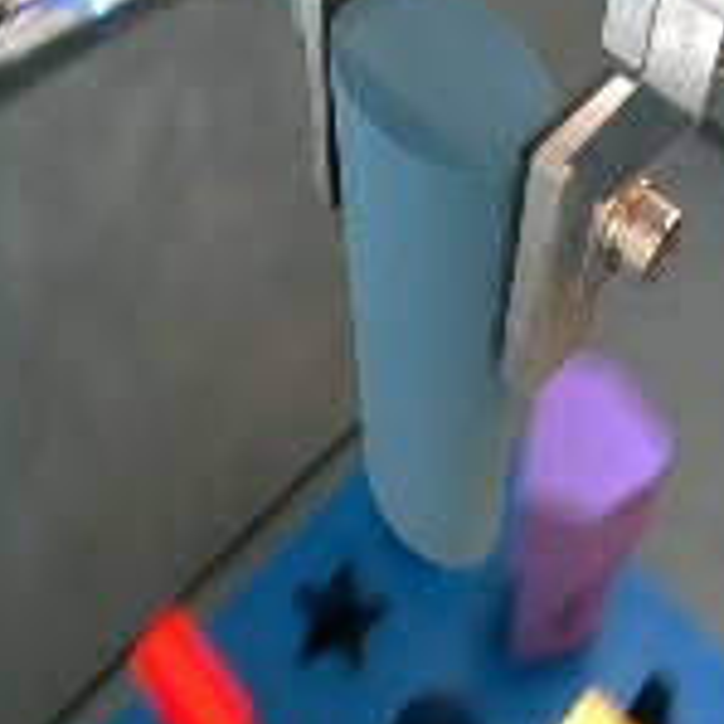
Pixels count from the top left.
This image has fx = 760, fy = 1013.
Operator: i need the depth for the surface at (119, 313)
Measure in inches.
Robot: around 15.7 in
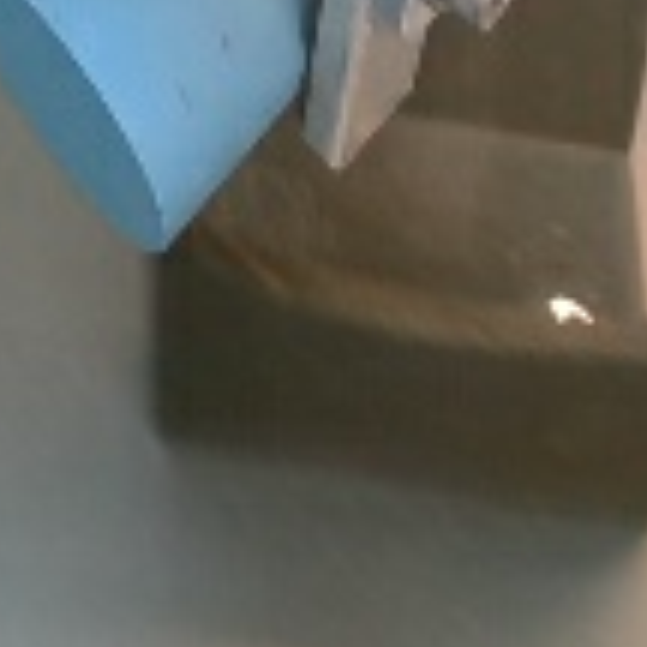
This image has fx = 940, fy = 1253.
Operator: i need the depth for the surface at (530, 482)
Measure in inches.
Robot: around 9.0 in
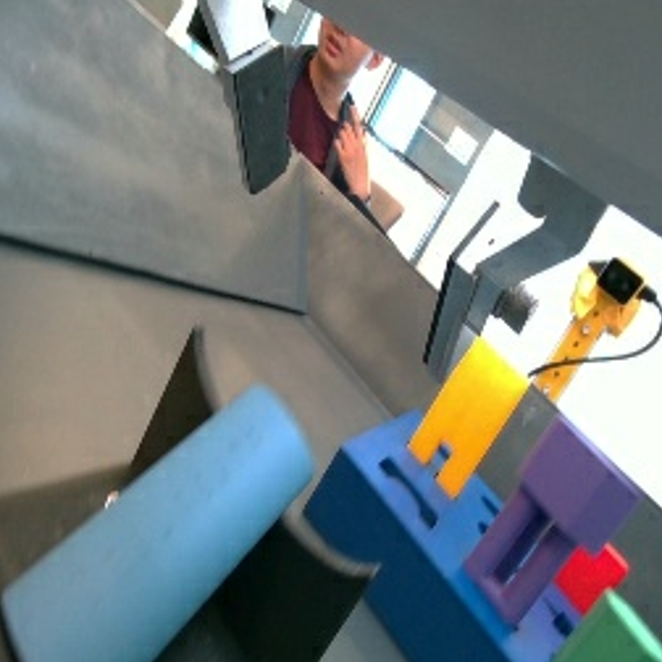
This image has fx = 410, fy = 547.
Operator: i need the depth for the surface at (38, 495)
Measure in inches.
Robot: around 6.7 in
